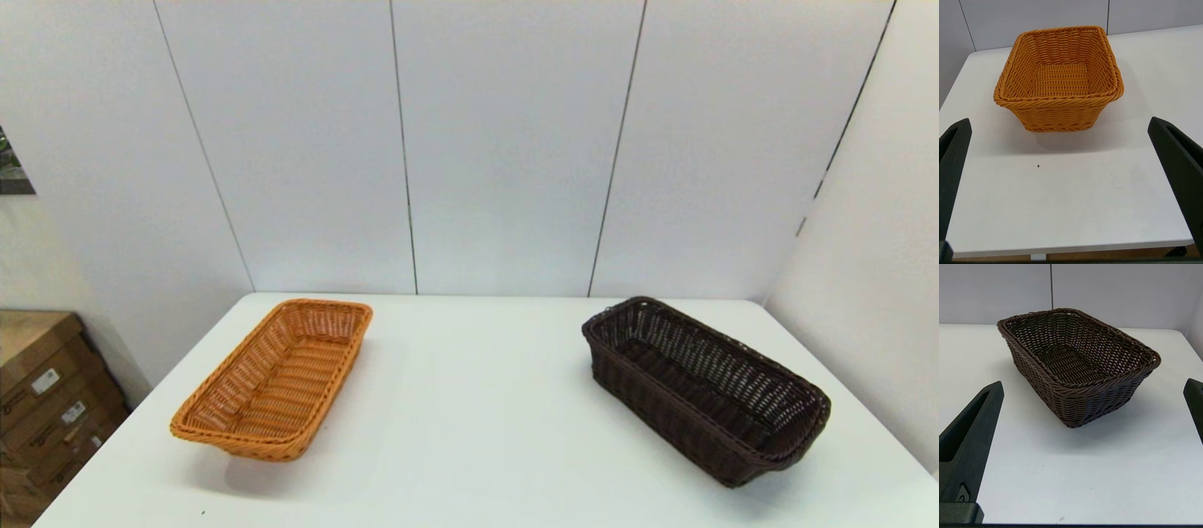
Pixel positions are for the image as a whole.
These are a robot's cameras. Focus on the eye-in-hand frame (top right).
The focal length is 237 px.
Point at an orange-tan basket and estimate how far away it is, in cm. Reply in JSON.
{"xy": [1060, 77], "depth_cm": 54.1}
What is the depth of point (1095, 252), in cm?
29.0
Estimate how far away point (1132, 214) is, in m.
0.298
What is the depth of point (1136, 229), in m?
0.284
